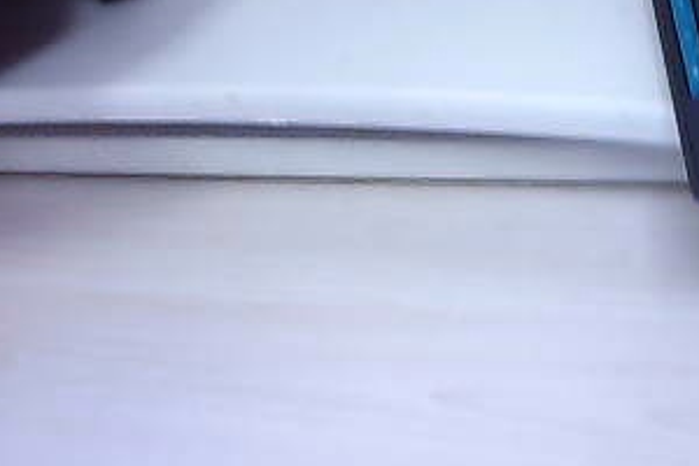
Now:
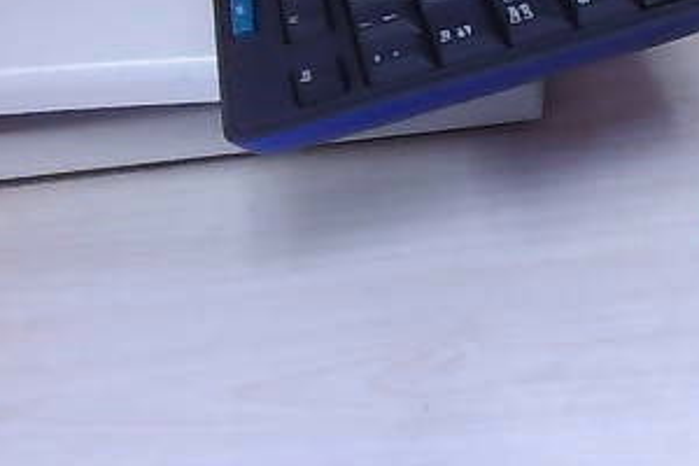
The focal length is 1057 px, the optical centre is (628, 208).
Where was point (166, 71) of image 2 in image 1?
[608, 110]
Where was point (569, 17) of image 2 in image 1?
out of view
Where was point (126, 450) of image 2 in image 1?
[560, 453]
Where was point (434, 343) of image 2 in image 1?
out of view
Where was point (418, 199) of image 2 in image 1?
out of view
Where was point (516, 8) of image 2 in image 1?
out of view
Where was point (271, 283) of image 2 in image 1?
[678, 314]
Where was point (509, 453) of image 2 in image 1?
out of view
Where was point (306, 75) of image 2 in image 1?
out of view
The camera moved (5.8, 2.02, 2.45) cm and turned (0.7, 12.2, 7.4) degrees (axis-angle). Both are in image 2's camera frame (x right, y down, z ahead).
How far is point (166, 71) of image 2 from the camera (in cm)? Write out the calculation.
Match in image 1: (608, 110)
Lens distortion: small
Corrected for the turn = (608, 110) rotated by (-0.7, -12.2, -7.4) degrees = (367, 139)
Parallax in x = 367 - 166 = 201 px
Pixels from centre = 367 - 628 = -261 px
Depth = (focal length · move right - pixels from centre · move ahead) / parallax = (1057 · 5.8 - (-261) · 2.45) / 201 = (6130.6 - (-639.45)) / 201 = 6770.05 / 201 = 33.7 cm
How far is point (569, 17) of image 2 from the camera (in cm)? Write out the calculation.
Match in image 1: out of view, so can't triangulate
Estimated depth ≈ 29.3 cm
